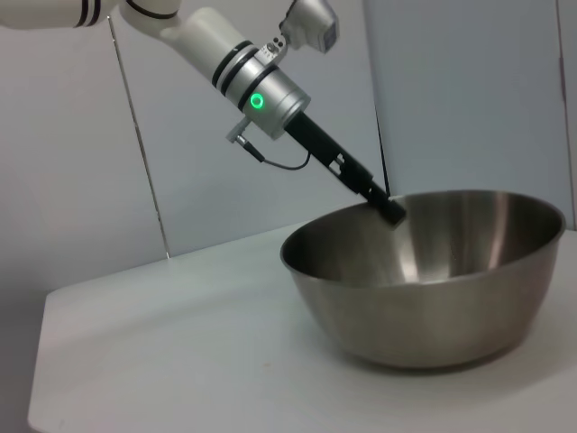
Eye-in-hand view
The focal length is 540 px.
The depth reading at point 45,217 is 82.0 centimetres.
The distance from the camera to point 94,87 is 80.0 centimetres.
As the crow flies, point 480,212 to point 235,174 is 46.7 centimetres.
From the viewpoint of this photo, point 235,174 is 89.6 centimetres away.
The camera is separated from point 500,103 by 69.2 centimetres.
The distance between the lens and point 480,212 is 52.4 centimetres.
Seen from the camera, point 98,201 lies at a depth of 83.9 centimetres.
